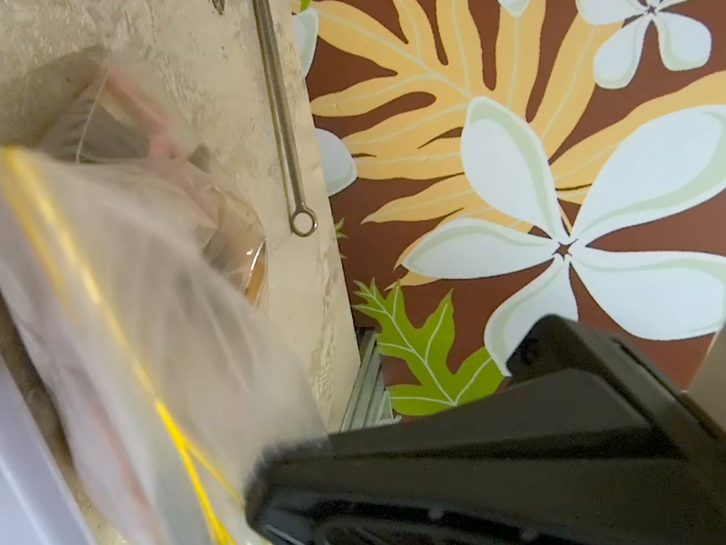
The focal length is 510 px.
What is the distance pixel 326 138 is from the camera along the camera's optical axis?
534 millimetres

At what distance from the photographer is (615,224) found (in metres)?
0.517

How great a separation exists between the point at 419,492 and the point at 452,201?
0.455 meters

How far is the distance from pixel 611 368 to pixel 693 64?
0.405 meters

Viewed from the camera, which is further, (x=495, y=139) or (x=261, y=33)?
(x=495, y=139)

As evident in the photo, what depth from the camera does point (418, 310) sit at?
0.583 meters

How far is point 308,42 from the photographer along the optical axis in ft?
1.650

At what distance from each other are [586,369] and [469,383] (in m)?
0.476

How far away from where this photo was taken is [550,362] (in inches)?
5.88

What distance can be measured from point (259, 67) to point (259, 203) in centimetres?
9.0

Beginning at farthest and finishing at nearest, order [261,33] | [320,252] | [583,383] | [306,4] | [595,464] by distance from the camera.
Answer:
[306,4]
[320,252]
[261,33]
[583,383]
[595,464]

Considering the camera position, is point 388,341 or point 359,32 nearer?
point 359,32

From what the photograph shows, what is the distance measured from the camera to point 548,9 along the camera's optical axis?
0.465 meters

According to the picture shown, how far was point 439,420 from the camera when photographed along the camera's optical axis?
0.111 metres

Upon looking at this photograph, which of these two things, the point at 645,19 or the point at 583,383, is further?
the point at 645,19

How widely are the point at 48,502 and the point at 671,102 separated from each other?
0.501 metres

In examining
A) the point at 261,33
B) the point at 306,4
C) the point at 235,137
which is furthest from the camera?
the point at 306,4

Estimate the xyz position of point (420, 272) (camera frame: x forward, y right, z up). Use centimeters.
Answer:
(56.6, 5.2, -0.1)

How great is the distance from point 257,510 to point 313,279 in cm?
33.1

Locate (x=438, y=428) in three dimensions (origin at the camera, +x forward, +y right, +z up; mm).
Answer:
(109, 14, -30)

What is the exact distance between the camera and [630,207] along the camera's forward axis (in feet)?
1.670

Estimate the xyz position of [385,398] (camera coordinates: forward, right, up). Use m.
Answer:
(0.610, 0.021, -0.137)

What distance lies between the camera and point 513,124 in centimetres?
50.0
